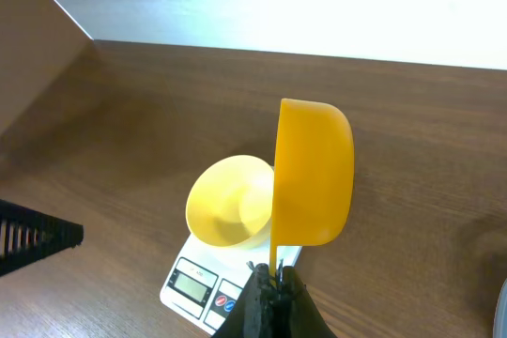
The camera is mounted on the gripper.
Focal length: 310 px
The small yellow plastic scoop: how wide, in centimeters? 2.7 cm
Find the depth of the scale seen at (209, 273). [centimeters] 38.7 cm
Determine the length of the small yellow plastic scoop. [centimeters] 4.9 cm
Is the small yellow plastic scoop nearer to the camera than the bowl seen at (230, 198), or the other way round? the small yellow plastic scoop
